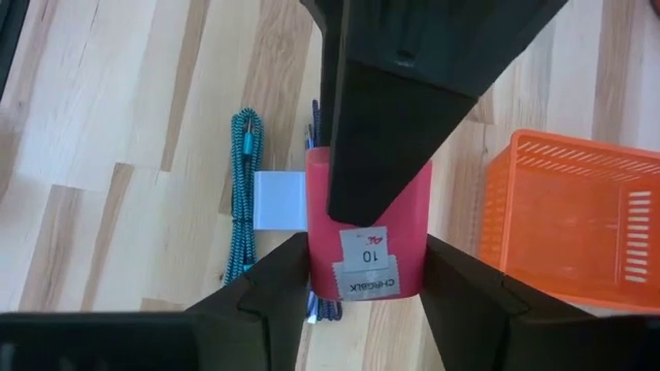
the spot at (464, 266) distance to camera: 8.0 cm
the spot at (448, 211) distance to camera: 28.4 cm
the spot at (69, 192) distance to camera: 26.3 cm
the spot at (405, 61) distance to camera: 6.3 cm
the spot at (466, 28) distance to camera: 5.9 cm
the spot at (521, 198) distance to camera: 28.6 cm
